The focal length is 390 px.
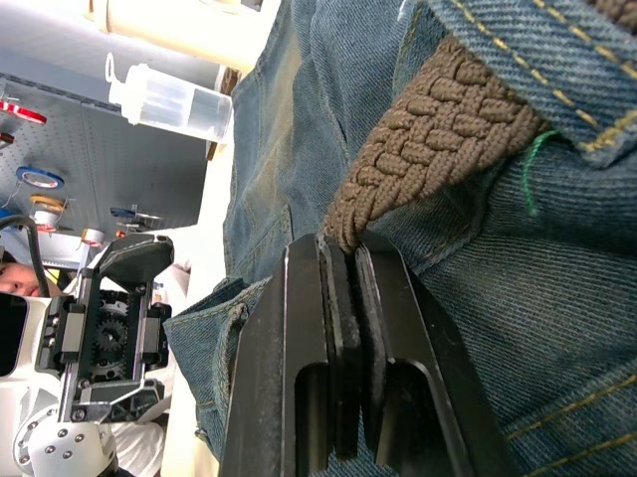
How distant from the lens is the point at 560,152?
0.203 feet

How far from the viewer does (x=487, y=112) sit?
64 millimetres

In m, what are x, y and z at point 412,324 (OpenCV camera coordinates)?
(0.015, 0.014, 0.061)

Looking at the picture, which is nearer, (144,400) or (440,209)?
(440,209)

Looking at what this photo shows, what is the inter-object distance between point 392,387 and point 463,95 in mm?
50

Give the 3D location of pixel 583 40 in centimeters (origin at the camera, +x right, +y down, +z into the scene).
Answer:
(3.9, -2.9, 5.7)

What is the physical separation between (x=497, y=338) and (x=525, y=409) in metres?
0.015

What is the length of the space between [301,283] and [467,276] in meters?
0.043

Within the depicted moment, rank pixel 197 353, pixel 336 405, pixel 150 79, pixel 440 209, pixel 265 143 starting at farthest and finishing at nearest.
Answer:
pixel 150 79 > pixel 265 143 > pixel 197 353 > pixel 440 209 > pixel 336 405

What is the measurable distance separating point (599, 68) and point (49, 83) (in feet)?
2.994

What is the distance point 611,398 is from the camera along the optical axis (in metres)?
0.067

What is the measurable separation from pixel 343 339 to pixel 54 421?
28.2 centimetres

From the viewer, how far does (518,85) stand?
0.201ft

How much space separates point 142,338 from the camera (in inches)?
8.07

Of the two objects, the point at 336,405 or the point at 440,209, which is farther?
the point at 440,209

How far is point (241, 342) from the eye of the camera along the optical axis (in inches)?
2.51

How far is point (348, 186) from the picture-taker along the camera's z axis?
7.9 cm

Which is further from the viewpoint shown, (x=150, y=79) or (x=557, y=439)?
(x=150, y=79)

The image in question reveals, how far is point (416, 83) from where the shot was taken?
7.3cm

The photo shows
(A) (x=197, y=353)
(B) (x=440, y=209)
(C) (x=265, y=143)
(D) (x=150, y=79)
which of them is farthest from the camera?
(D) (x=150, y=79)

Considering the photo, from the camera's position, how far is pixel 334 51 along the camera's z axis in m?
0.135

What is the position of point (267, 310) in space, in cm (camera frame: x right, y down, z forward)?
(-0.9, 1.3, 6.6)
